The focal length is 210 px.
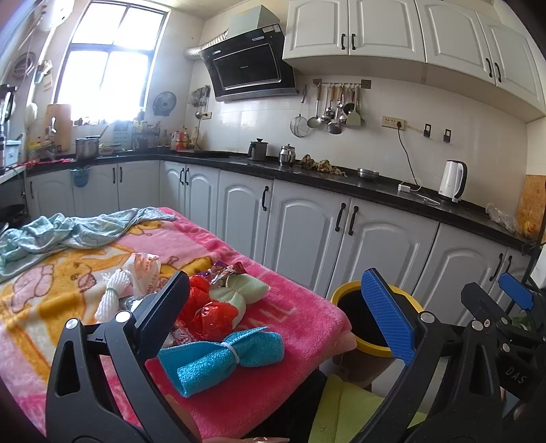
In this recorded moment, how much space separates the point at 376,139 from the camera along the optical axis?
1173 millimetres

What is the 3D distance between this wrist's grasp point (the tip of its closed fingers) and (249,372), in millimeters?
196

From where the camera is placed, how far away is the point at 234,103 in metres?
1.77

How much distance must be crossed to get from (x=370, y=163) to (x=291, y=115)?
700mm

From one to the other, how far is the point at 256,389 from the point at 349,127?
1.44 m

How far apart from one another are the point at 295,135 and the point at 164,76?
176.7cm

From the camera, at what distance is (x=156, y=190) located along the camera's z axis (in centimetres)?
168.1

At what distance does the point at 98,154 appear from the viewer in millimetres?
1250

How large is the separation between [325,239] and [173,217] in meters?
0.64

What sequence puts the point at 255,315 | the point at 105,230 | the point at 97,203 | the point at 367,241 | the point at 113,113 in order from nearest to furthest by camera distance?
1. the point at 255,315
2. the point at 105,230
3. the point at 367,241
4. the point at 97,203
5. the point at 113,113

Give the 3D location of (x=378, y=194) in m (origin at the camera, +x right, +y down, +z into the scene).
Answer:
(0.408, -0.085, 0.738)

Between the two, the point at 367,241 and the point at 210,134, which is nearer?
the point at 367,241

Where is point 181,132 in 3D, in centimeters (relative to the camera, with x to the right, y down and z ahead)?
(-95.1, -87.6, 190.8)

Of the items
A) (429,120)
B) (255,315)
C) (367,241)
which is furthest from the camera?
(429,120)

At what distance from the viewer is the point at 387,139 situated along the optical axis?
3.719 ft

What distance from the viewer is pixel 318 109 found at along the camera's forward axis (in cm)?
134.7

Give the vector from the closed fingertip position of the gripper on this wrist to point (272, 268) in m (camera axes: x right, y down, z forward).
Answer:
(-0.003, 0.251, 1.004)

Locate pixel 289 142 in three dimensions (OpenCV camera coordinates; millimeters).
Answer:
(123, -570, 1535)

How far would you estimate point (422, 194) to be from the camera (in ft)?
3.11

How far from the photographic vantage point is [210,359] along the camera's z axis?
19.1 cm

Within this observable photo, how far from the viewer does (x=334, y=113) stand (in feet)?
4.19

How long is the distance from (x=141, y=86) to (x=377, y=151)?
2.36m

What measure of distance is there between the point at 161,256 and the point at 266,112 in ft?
4.93

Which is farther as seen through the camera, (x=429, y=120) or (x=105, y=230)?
(x=429, y=120)

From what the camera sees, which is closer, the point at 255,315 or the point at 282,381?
the point at 282,381

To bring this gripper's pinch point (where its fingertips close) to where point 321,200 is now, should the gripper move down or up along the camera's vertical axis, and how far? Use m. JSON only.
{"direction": "up", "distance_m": 0.105}

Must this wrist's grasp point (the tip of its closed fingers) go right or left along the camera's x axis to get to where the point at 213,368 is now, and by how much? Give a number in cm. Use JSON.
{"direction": "left", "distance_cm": 6.6}
